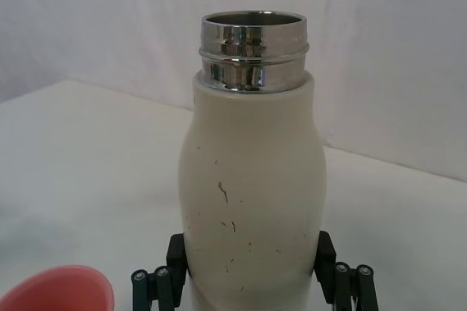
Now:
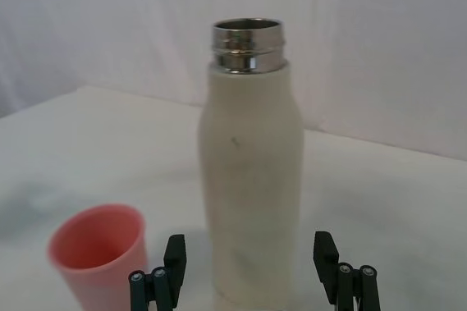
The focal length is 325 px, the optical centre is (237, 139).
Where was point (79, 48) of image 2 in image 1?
[55, 37]
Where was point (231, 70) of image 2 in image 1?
[227, 87]
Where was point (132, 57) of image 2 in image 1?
[113, 50]
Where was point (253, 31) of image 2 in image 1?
[262, 29]
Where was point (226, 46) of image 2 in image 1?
[221, 50]
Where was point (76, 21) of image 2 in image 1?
[51, 8]
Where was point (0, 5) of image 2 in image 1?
out of view
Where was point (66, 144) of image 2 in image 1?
[36, 149]
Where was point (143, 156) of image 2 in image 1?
[122, 164]
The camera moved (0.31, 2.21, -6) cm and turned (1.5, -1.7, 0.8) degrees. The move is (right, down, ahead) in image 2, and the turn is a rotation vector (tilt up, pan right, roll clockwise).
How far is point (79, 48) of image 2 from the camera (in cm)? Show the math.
In image 1: (55, 37)
Lens distortion: small
With the camera's turn undone = (55, 37) rotated by (-1.5, 1.7, -0.8) degrees = (67, 50)
Shift in x = 67 - 79 = -12 px
Pixels from centre = 67 - 237 = -170 px
Depth = (focal length × move right - pixels from centre × move ahead) / shift = (325 × 0.31 - (-170) × (-6)) / (-12) = (100.75 - 1020) / (-12) = -919.25 / (-12) = 76.6 cm
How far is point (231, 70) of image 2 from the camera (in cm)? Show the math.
In image 1: (227, 87)
Lens distortion: small
With the camera's turn undone = (227, 87) rotated by (-1.5, 1.7, -0.8) degrees = (236, 96)
Shift in y = 96 - 70 = 26 px
Pixels from centre = 96 - 139 = -43 px
Depth = (focal length × move down - pixels from centre × move ahead) / shift = (325 × 2.21 - (-43) × (-6)) / 26 = (718.25 - 258) / 26 = 460.25 / 26 = 17.7 cm
